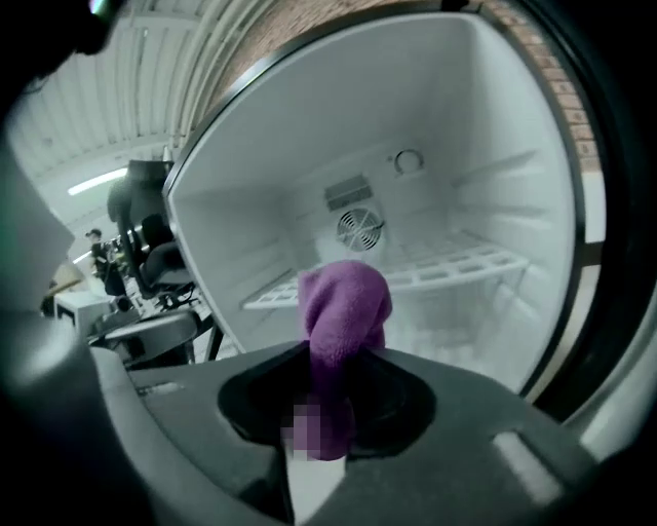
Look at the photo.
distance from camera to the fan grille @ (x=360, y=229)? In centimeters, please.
27.3 cm

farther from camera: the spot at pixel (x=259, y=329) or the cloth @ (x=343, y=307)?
The spot at pixel (x=259, y=329)

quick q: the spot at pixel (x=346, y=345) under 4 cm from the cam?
No

